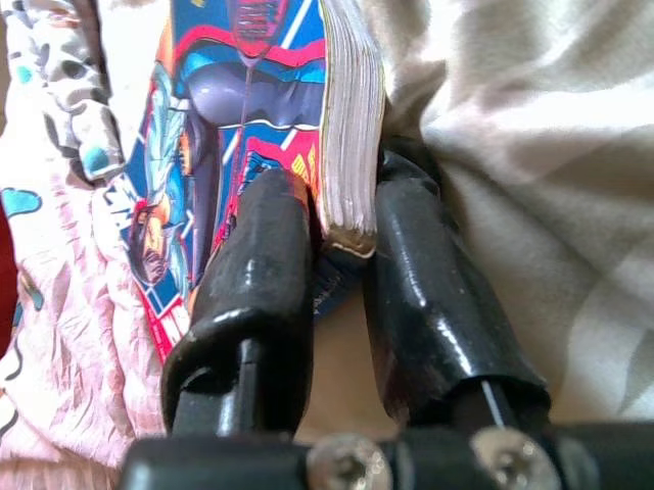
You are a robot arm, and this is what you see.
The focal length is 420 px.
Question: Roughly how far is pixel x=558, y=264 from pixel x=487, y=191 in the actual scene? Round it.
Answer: 2 cm

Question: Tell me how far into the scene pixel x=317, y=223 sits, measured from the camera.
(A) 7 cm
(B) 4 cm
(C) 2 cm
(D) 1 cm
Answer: A

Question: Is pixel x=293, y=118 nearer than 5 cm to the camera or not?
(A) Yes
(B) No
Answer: B

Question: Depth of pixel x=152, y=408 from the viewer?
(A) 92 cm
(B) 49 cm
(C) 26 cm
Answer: C

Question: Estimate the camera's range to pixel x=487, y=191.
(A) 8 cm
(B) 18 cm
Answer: A

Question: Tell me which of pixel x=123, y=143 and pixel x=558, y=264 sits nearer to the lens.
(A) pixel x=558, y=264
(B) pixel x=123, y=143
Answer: A

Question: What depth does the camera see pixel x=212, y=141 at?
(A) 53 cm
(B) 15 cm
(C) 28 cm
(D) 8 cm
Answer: B

